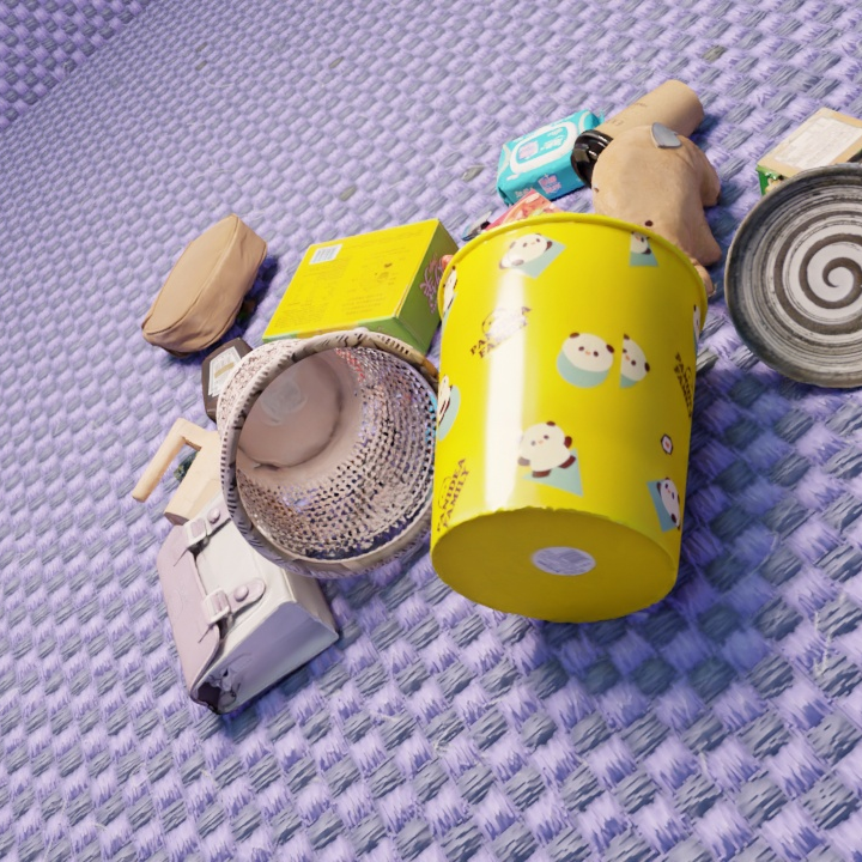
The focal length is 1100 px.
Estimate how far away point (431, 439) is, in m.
1.091
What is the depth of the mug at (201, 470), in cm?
119.0
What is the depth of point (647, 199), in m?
1.002
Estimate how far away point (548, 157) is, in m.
1.247
